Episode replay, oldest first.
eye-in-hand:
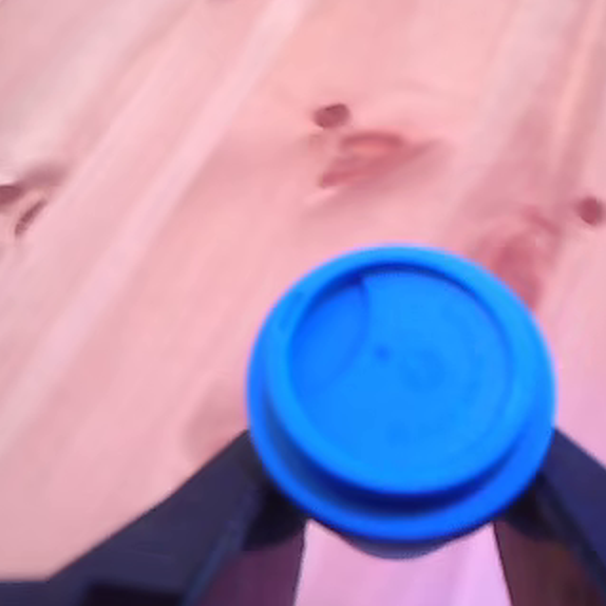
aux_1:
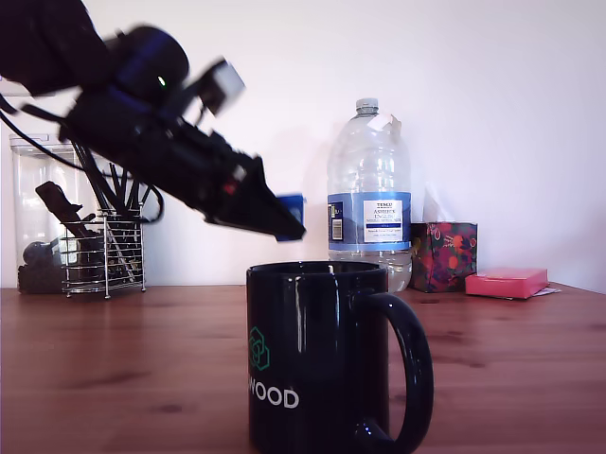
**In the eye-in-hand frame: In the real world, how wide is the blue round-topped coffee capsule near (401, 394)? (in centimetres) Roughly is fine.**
4

